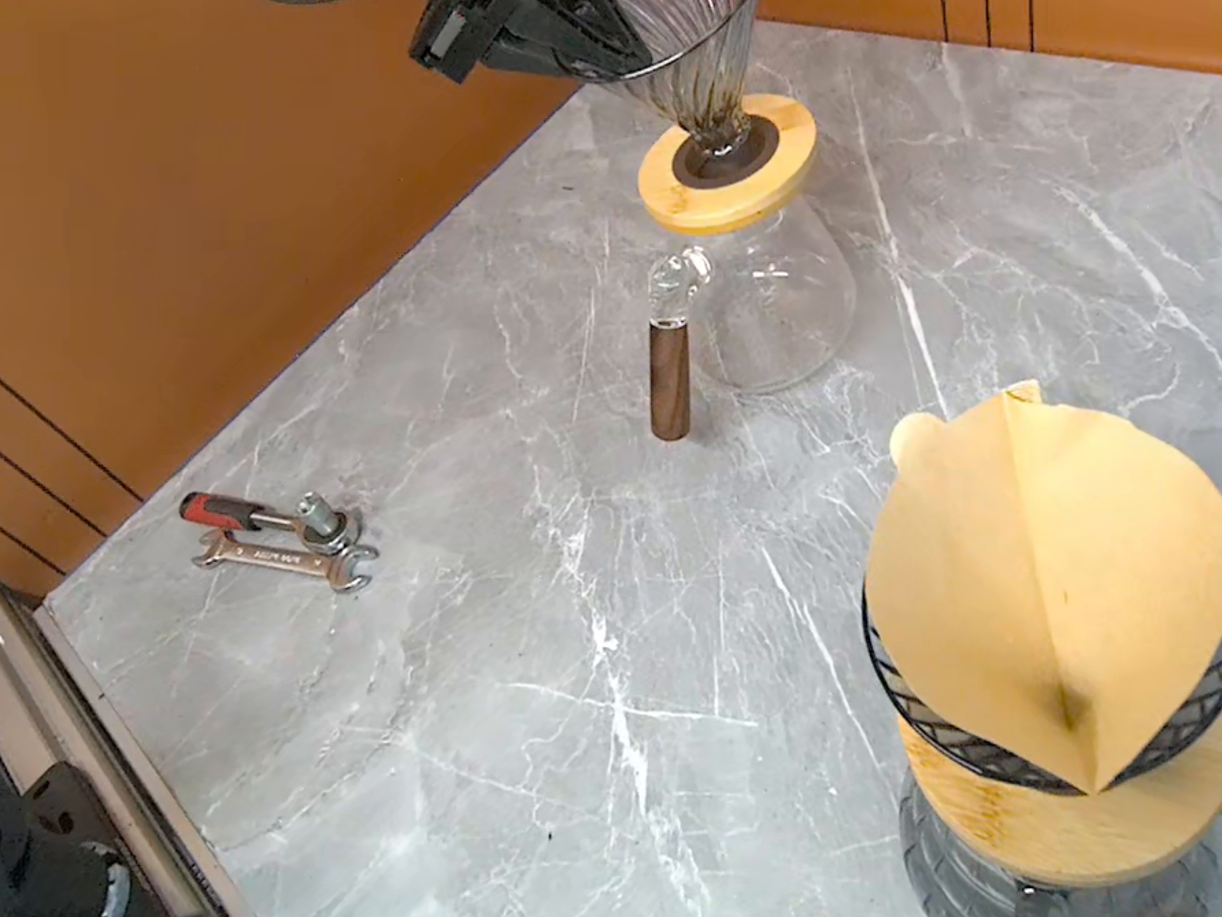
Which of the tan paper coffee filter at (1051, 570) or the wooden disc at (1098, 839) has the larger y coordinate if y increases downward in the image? The wooden disc
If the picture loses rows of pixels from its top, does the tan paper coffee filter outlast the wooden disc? No
